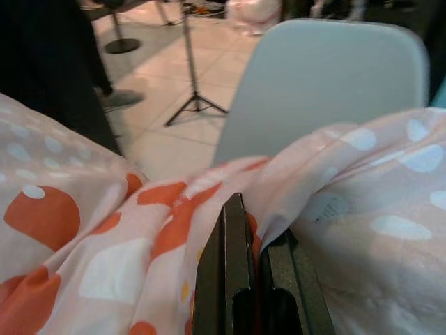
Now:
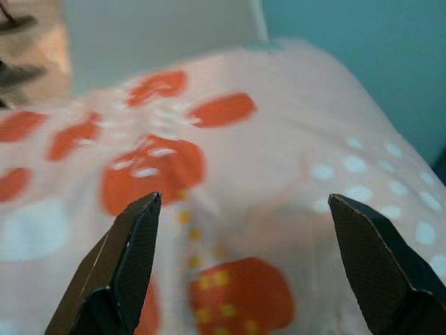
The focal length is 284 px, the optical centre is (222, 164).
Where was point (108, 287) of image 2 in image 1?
on the gripper
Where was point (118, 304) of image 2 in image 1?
on the gripper
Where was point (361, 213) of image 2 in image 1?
on the gripper
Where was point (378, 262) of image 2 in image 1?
on the gripper
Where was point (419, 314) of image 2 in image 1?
on the gripper
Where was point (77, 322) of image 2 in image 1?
on the gripper
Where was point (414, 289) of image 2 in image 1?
on the gripper
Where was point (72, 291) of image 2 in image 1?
on the gripper
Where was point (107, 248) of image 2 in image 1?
on the gripper
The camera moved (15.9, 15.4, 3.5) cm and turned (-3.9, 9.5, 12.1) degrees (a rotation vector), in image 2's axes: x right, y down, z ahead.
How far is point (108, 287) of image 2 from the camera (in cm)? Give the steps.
Same point in image 1: it moves with the camera, so can't triangulate
Estimated depth ≈ 6.7 cm
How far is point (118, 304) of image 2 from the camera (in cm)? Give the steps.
Same point in image 1: it moves with the camera, so can't triangulate
Estimated depth ≈ 7.0 cm
